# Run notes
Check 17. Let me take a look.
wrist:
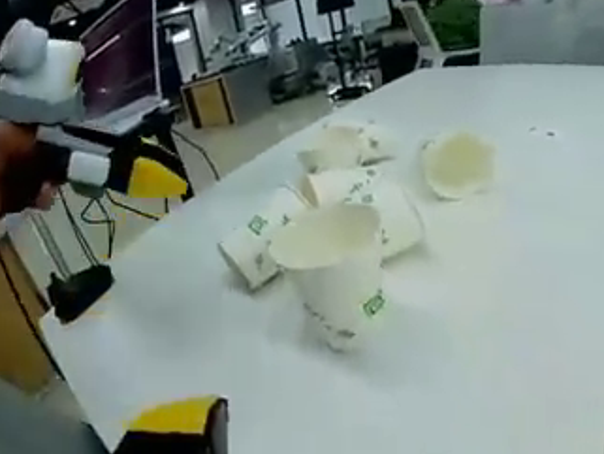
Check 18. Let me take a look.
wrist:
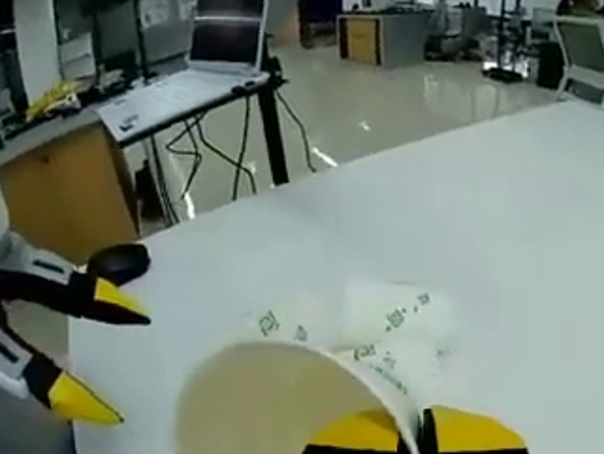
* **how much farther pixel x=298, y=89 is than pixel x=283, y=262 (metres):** 3.46
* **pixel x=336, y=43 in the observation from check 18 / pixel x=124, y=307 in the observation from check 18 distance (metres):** 5.97
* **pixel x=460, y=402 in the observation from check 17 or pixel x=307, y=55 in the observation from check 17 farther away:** pixel x=307, y=55 in the observation from check 17
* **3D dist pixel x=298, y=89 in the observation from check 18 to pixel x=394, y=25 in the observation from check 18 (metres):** 1.39
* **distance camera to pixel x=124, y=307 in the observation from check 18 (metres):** 0.27
